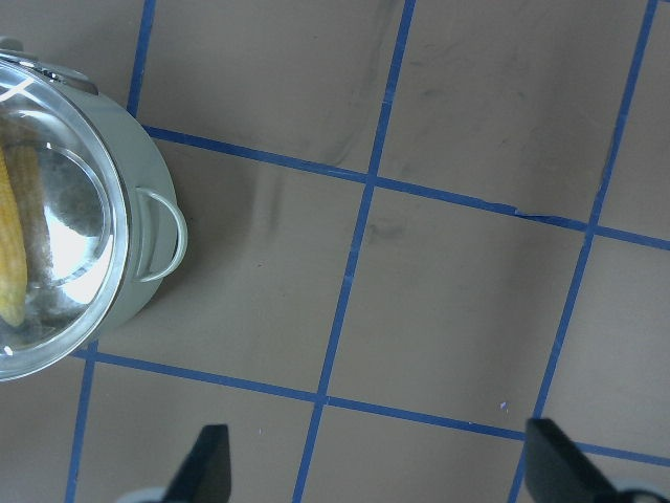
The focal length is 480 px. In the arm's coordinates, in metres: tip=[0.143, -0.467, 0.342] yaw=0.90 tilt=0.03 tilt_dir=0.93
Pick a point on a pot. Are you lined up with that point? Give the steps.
Pot: pixel (141, 245)
Spot straight below the gripper: (339, 277)
Gap right in the picture ≈ -0.154 m
Gap up in the picture ≈ 0.046 m
Picture right, in the arm's axes = (cos(yaw), sin(yaw)) = (cos(0.90), sin(0.90)) = (0.622, 0.783)
Picture up, in the arm's axes = (-sin(yaw), cos(yaw)) = (-0.783, 0.622)
Move = gap right × picture right + gap up × picture up = -0.154 × (0.622, 0.783) + 0.046 × (-0.783, 0.622) = (-0.132, -0.092) m
New position = tip + move = (0.143, -0.467) + (-0.132, -0.092) = (0.011, -0.559) m
Length of the move = √((-0.132)² + (-0.092)²) = 0.161 m
Lined up (within 0.02 m)? 0.161 ≥ 0.02, so no
